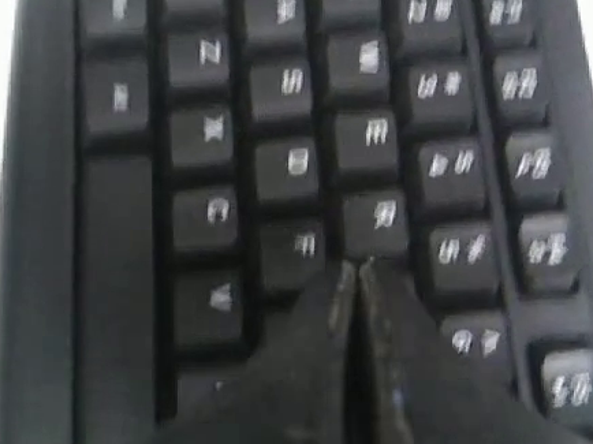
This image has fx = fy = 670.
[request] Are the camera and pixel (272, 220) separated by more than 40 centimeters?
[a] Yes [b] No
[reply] [b]
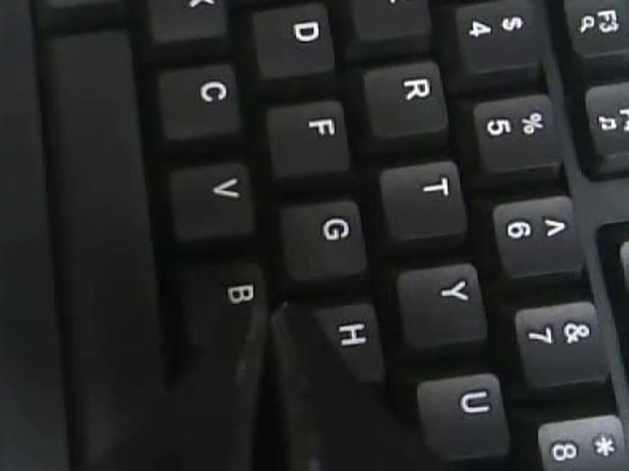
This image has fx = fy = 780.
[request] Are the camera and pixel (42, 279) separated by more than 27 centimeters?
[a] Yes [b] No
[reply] [b]
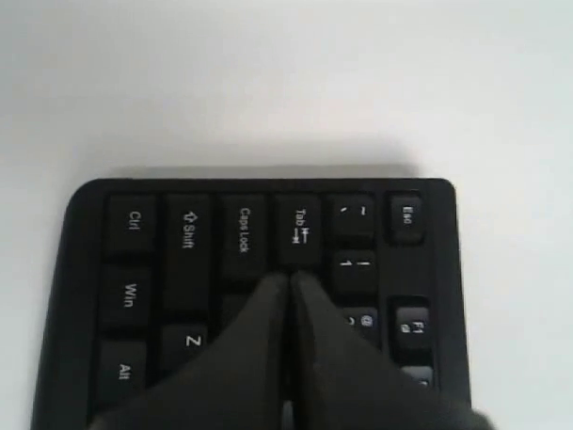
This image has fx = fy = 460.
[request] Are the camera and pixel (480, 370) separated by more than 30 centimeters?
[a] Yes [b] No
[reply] [b]
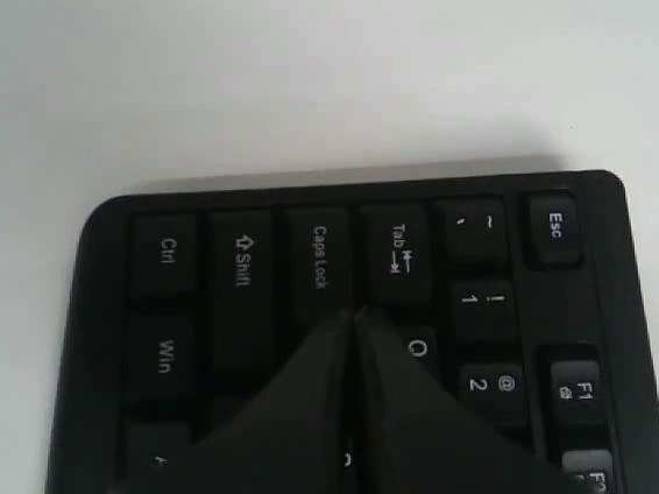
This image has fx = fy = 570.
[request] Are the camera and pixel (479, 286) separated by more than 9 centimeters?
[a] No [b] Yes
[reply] [b]
